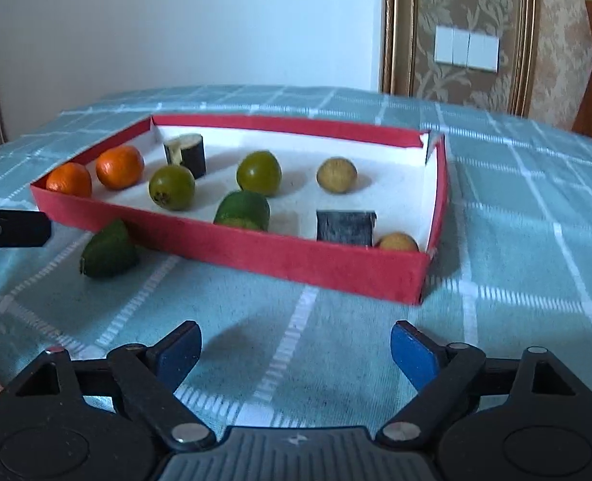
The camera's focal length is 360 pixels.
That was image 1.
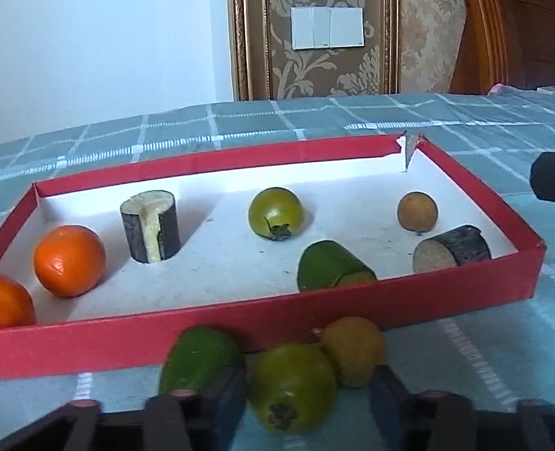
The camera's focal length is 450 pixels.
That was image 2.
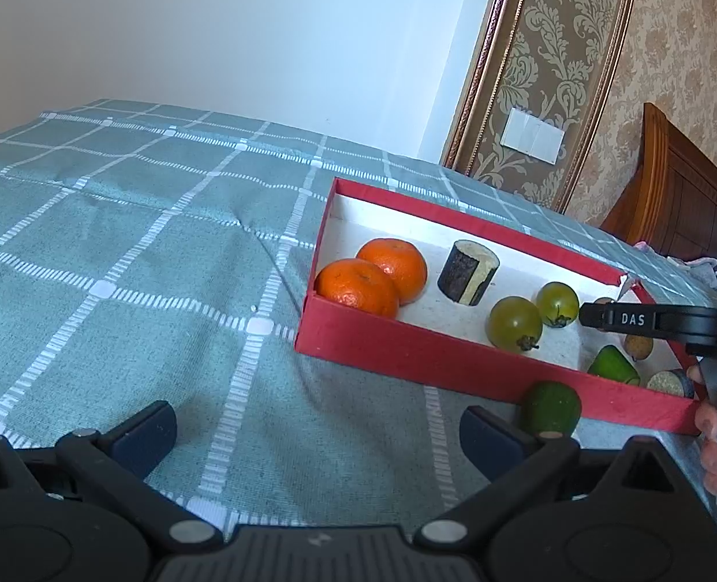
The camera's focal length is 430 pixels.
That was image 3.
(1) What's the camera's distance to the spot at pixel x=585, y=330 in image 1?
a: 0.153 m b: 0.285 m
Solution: a
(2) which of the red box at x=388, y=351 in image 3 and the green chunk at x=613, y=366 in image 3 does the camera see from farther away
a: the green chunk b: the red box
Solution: a
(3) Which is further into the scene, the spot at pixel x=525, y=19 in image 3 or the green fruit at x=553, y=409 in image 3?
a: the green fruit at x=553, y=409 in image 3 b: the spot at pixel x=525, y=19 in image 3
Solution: b
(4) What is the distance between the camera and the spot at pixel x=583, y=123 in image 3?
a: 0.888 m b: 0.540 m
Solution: a
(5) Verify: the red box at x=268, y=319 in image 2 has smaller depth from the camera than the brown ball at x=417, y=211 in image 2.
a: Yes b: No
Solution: a
